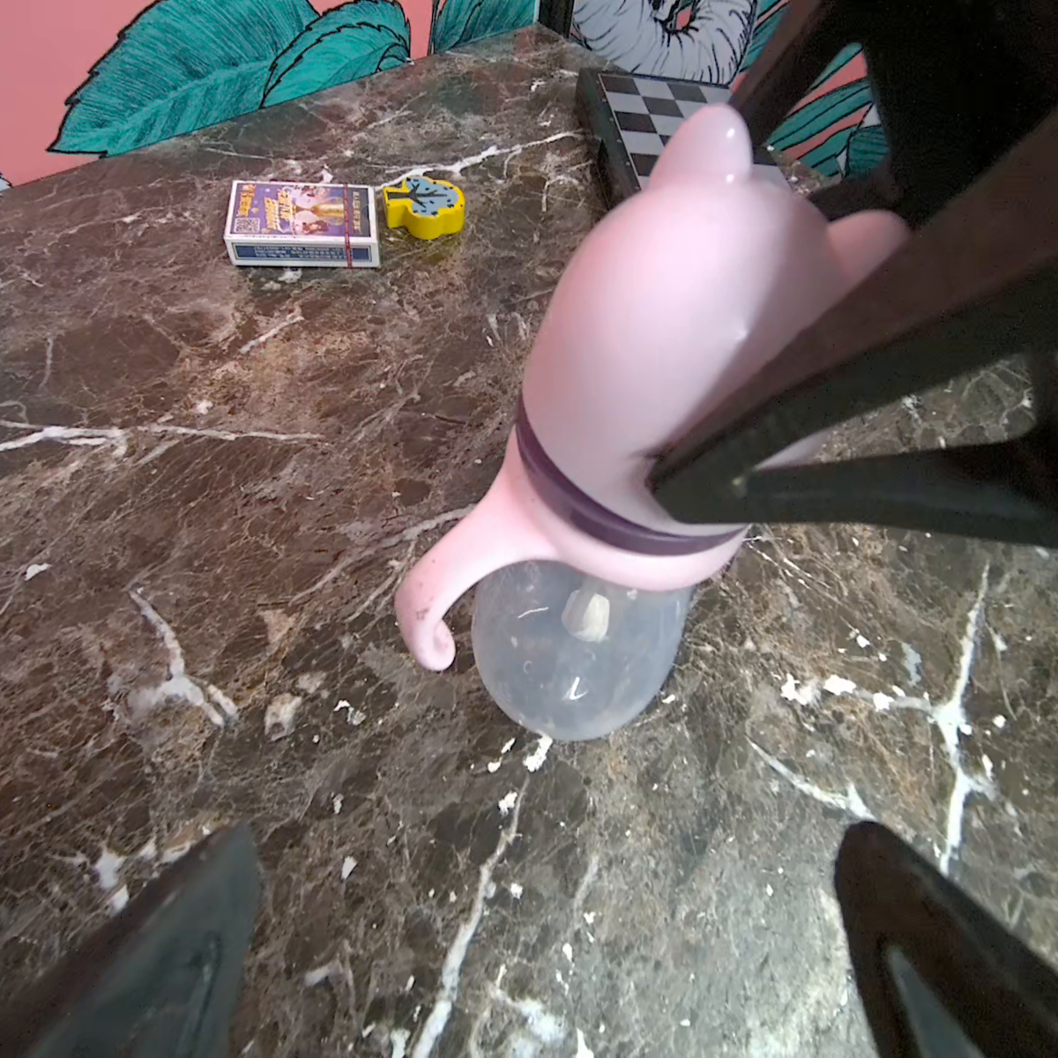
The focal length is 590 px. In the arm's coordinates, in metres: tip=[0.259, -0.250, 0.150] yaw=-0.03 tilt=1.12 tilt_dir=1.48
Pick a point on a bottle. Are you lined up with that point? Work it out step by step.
Bottle: pixel (708, 270)
Where the gripper would land if lowered straight down: (484, 924)
Error right in the picture ≈ 0.024 m
Error up in the picture ≈ 0.078 m
Picture right, in the arm's axes = (cos(yaw), sin(yaw)) = (cos(-0.03), sin(-0.03)) = (1.000, -0.030)
Picture up, in the arm's axes = (-sin(yaw), cos(yaw)) = (0.030, 1.000)
Move = error right · picture right + error up · picture up = 0.024 · (1.000, -0.030) + 0.078 · (0.030, 1.000) = (0.026, 0.077) m
New position = tip + move = (0.259, -0.250) + (0.026, 0.077) = (0.285, -0.173) m
Length of the move = √(0.026² + 0.077²) = 0.081 m
Lined up (within 0.02 m)? 0.081 ≥ 0.02, so no
